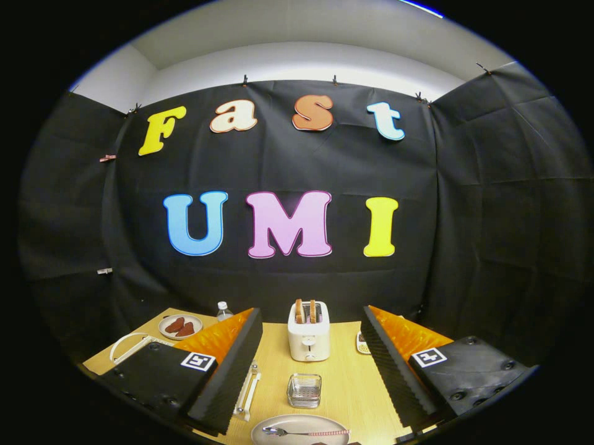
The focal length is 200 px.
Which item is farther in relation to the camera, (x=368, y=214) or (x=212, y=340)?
(x=368, y=214)

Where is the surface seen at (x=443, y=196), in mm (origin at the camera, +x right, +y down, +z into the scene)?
(725, -158, 815)

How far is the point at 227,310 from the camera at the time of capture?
1.813ft

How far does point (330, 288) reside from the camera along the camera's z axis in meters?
0.805

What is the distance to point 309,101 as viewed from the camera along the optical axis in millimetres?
818

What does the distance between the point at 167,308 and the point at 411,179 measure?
1.434 m

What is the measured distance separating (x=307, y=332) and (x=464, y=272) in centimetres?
75.5

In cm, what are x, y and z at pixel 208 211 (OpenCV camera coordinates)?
(-37.0, -5.4, 78.8)

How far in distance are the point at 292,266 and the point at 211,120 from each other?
33.79 inches

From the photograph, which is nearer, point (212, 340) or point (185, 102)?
point (212, 340)

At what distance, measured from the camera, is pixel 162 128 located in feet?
2.581

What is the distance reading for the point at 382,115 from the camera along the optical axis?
83.8 cm

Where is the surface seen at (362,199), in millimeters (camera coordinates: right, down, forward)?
(277, -115, 821)

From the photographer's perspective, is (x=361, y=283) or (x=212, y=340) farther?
(x=361, y=283)

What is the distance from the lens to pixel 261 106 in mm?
801

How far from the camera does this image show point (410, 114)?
2.776ft

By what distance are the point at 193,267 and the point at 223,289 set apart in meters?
0.171

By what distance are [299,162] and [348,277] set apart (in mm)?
596

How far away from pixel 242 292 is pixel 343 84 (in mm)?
1289

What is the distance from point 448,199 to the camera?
0.785 metres

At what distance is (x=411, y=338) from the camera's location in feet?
0.257
